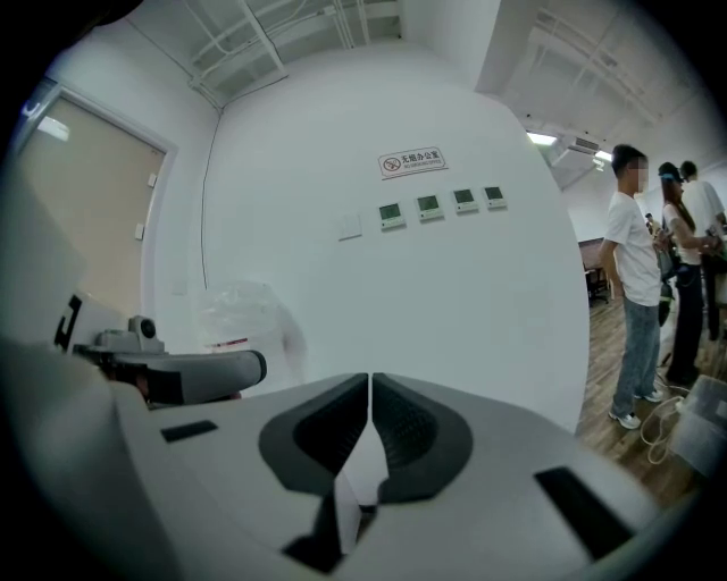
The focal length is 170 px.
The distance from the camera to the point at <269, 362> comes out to 458 mm.
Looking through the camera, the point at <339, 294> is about 576 mm away.
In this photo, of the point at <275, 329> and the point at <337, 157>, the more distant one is the point at <337, 157>.
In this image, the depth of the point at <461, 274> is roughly 507 mm.
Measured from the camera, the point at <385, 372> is 538 mm away.
